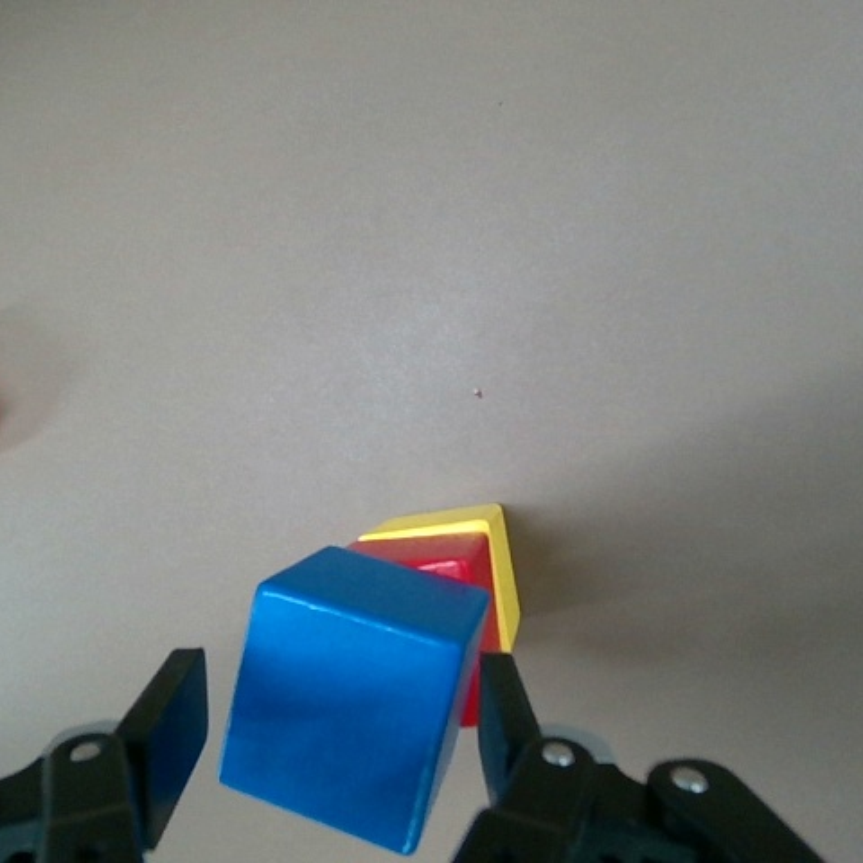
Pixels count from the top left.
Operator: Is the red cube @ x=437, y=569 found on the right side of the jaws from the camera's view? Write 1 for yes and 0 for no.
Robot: 1
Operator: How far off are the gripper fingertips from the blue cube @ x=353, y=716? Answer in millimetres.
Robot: 15 mm.
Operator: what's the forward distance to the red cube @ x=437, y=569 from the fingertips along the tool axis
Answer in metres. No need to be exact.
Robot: 0.03 m.
